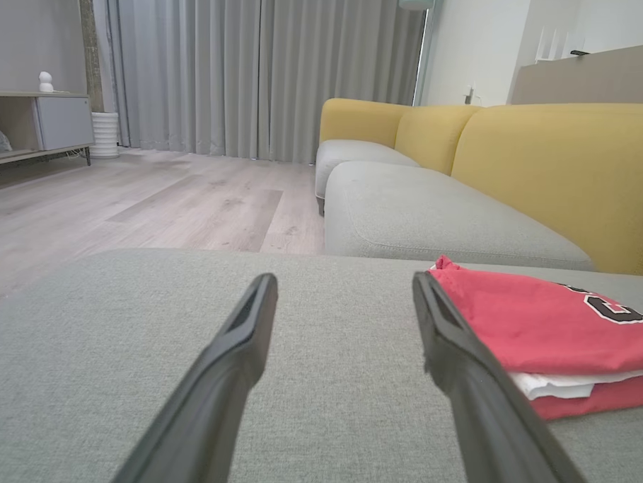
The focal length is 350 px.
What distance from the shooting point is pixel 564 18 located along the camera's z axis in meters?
1.587

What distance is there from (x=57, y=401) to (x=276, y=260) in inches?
10.55

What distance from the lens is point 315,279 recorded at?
1.272 feet

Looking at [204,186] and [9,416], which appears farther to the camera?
[204,186]

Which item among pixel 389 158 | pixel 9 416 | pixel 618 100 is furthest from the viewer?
pixel 389 158

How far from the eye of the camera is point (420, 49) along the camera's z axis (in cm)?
330.1

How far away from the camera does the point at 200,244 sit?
4.590 ft

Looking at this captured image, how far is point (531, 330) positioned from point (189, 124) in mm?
3738

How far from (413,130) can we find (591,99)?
1.175m

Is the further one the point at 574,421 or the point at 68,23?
the point at 68,23

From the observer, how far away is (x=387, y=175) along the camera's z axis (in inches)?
46.75

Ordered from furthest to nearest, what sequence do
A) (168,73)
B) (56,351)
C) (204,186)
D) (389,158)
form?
1. (168,73)
2. (204,186)
3. (389,158)
4. (56,351)

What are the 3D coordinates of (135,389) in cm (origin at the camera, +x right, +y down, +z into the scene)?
(-12.1, 9.7, 22.5)

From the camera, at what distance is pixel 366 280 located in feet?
1.291

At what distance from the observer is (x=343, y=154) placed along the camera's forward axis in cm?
192.7

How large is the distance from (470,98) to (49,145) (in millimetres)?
2627

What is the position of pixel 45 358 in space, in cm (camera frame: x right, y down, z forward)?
(-20.1, 8.5, 25.2)

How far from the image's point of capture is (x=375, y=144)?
244.8cm

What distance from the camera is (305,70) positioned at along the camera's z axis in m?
3.351

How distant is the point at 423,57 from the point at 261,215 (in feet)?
8.133

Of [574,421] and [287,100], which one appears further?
[287,100]

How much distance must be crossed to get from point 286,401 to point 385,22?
374.6 cm

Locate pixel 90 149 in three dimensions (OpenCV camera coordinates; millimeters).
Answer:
(-1802, -717, 2788)
